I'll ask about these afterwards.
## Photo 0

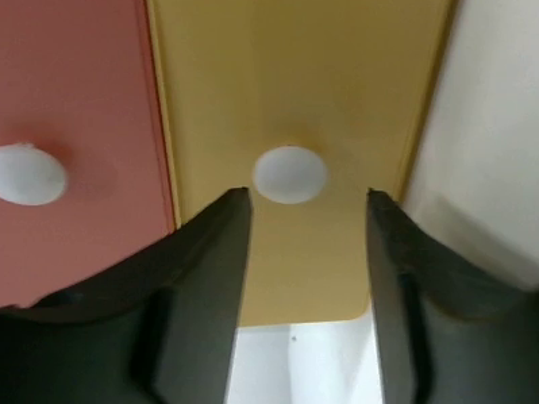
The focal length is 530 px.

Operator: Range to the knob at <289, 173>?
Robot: About 15 centimeters
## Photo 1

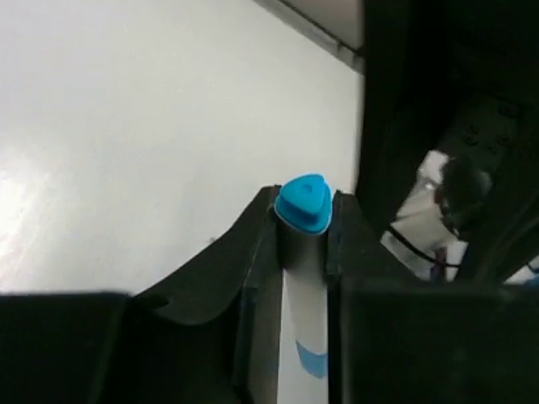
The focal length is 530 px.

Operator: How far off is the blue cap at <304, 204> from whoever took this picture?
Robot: About 12 centimeters
